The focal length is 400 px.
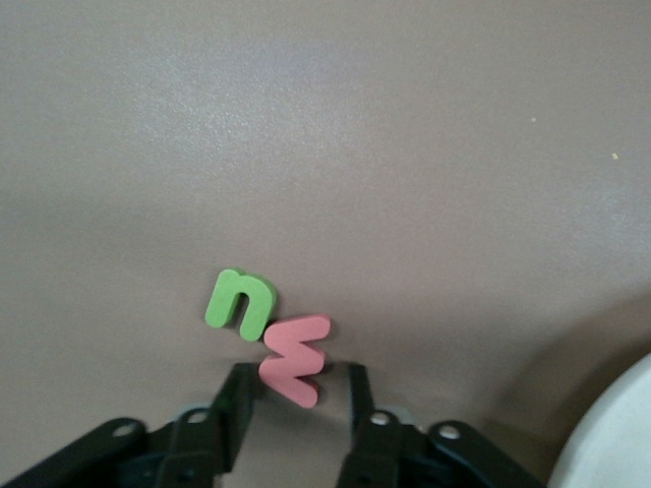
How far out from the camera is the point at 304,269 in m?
0.157

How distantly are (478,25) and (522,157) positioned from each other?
5.3 cm

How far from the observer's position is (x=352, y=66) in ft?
0.502

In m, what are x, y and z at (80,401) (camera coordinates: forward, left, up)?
(0.164, 0.104, -0.066)

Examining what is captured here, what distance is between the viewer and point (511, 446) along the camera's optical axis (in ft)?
0.505

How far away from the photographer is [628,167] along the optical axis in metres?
0.149

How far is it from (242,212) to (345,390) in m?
0.083

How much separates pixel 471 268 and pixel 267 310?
0.266 ft

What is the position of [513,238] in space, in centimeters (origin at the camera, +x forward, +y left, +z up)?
(15.2, -7.2, 0.3)

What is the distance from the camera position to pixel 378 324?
6.16 inches

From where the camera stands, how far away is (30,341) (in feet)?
0.540

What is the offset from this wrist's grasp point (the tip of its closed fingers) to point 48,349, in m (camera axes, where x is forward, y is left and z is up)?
(0.000, 0.107, 0.016)

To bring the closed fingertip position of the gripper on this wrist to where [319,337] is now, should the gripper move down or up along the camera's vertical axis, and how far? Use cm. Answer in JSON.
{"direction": "up", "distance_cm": 2.5}

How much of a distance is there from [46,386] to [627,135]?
25.5 cm

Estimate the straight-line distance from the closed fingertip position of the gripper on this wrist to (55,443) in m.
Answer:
0.108

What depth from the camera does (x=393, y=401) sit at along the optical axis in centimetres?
15.7

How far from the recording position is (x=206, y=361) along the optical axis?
161mm

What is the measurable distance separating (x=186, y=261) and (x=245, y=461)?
0.086 m

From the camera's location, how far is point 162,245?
0.160 metres

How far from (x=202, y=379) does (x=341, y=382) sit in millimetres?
57

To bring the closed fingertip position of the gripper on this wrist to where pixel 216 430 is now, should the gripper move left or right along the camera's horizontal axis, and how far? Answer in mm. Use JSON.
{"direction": "left", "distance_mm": 22}

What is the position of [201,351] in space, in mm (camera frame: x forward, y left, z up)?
(161, 52, -43)
